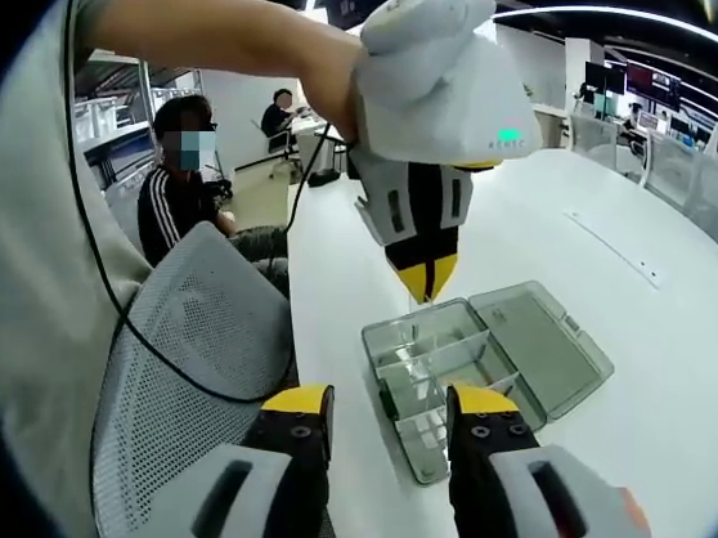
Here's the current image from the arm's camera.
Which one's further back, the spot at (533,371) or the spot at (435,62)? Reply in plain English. Of the two, the spot at (533,371) and the spot at (435,62), the farther is the spot at (533,371).
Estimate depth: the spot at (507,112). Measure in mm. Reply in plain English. The spot at (507,112) has a depth from the camera of 76 millimetres.
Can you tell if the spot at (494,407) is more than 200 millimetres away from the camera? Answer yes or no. No
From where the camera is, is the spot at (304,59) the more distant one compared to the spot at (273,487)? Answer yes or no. Yes
